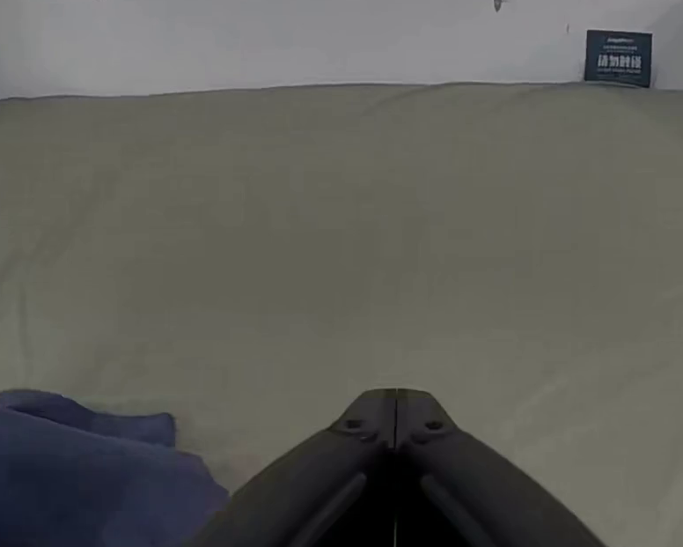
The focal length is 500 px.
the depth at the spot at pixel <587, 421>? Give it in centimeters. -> Somewhere near 28.8 centimeters.
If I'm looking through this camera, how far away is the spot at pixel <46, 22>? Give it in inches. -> Close to 42.5 inches.
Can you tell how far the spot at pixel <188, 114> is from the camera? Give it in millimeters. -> Its depth is about 916 millimeters.
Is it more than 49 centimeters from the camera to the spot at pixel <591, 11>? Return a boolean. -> true
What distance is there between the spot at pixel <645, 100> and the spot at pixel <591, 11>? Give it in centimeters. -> approx 27.4 centimeters
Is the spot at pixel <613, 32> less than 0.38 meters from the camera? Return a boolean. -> false
